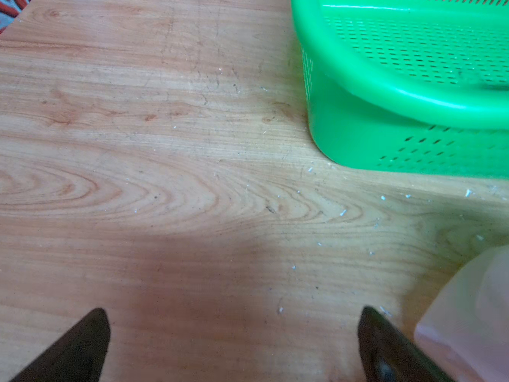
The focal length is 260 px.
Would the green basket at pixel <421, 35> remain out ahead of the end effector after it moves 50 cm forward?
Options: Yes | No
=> No
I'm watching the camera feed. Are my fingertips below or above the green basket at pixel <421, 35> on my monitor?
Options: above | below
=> below
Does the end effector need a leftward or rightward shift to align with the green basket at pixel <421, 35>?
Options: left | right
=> right
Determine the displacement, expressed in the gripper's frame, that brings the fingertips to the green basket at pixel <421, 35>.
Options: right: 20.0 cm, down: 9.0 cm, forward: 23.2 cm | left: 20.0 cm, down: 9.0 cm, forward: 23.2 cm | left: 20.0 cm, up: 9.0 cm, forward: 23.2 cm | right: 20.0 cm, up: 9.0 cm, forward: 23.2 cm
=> right: 20.0 cm, up: 9.0 cm, forward: 23.2 cm
